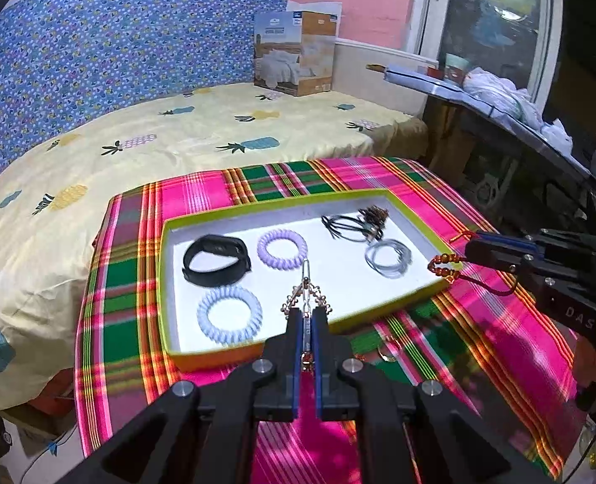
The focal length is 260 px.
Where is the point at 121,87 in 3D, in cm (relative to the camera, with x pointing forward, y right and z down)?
(85.1, -85.2, -74.7)

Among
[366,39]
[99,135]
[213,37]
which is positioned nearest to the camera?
[99,135]

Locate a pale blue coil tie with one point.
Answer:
(230, 314)

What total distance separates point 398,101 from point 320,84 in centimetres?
46.4

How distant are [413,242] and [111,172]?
0.689m

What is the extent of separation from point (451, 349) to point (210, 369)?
21.0 cm

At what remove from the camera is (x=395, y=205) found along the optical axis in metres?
0.318

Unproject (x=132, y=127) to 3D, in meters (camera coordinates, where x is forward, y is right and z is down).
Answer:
(0.781, -0.650, -0.450)

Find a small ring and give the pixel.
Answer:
(386, 352)

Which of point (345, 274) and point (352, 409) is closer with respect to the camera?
point (352, 409)

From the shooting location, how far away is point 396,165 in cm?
46.2

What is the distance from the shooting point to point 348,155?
738 mm

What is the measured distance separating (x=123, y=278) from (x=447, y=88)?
0.734 m

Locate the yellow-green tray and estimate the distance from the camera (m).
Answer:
(227,356), 0.159 m

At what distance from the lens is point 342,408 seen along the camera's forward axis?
0.207 feet

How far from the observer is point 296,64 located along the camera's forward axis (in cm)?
112.7

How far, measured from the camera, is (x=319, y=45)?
1115 millimetres

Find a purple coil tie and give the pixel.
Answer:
(282,249)

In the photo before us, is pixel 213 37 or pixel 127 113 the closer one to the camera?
pixel 127 113

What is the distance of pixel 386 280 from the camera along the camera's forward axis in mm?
249

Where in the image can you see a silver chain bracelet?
(306,291)

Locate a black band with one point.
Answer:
[217, 260]

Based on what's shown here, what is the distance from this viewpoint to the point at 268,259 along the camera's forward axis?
0.812 feet
